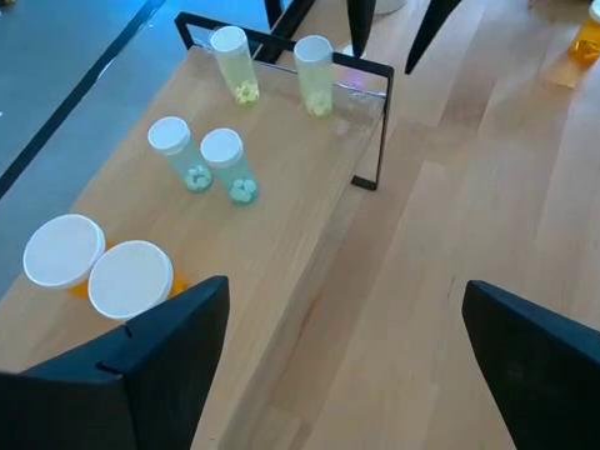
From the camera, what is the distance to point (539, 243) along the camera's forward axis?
42.1 centimetres

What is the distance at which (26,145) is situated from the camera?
65.66 inches

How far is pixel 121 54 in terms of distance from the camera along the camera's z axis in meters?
1.842

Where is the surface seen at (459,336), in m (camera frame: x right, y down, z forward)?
(0.157, 0.110, 0.391)

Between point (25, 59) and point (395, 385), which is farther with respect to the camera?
point (25, 59)

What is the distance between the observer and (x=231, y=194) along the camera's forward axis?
0.300m

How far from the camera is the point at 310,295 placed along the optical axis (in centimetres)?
42.5

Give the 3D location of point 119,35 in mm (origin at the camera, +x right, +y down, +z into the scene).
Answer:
(-842, -884, 1905)

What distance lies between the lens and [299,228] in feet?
0.977

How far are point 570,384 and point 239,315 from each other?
9.00 inches

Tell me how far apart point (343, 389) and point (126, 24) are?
208.8 cm

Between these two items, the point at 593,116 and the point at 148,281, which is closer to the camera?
the point at 148,281

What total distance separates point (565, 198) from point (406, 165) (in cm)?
17.8

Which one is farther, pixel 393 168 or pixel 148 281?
pixel 393 168

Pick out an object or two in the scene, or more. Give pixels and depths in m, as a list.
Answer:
- shelf (121, 199): 0.325 m

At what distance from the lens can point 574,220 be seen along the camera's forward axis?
1.402ft

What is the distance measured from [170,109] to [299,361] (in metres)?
0.266

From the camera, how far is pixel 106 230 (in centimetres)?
31.4
